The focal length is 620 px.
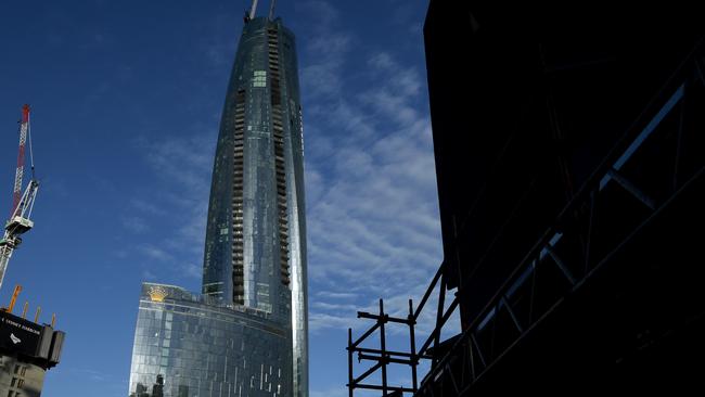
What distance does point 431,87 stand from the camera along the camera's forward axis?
100 ft

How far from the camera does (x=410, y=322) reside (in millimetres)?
26891

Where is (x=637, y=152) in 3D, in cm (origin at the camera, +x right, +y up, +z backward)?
(509, 82, -1109)

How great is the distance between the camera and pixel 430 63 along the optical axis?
102 feet

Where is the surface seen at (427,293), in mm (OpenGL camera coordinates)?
(2642, -3327, -21734)

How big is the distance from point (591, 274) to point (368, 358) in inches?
874

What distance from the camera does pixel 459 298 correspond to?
18.2m

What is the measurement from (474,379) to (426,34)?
22.4 m

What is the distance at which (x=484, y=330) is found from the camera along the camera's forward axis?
17344mm

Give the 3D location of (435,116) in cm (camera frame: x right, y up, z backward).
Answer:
(392, 387, -2928)

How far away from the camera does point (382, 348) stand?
27984 millimetres

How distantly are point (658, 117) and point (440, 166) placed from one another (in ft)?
63.9

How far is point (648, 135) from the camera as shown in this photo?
9.49 metres

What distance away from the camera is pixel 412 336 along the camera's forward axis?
26.4 metres

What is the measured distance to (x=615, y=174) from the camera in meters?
8.30
